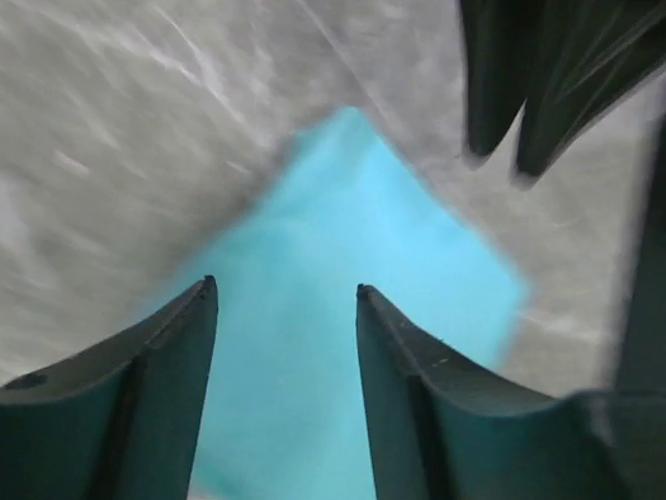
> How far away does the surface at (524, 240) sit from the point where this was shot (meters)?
That's 0.410 m.
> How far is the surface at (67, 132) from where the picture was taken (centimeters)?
About 27.9 cm from the camera.
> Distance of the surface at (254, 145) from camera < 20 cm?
no
